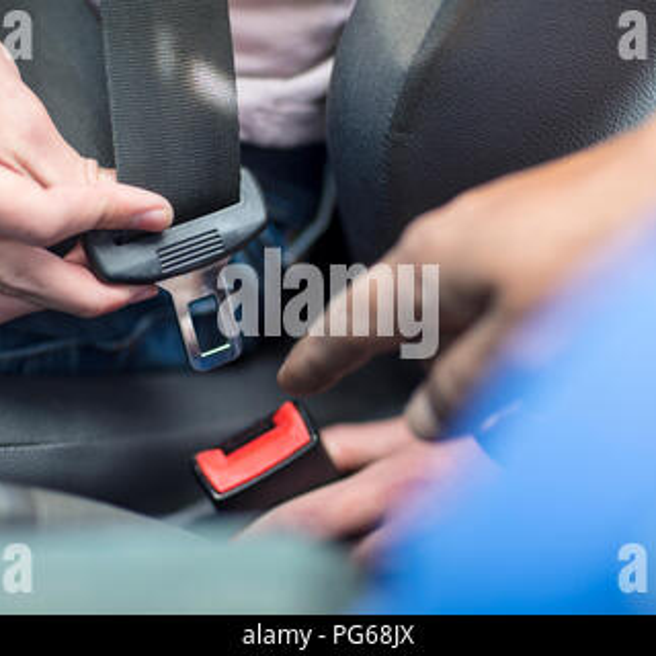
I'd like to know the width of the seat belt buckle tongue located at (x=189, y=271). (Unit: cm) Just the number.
5.0

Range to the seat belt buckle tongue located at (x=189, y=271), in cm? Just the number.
39.4

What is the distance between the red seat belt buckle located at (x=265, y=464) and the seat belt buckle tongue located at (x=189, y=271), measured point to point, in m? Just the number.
0.071

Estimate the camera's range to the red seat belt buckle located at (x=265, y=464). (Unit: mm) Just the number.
428

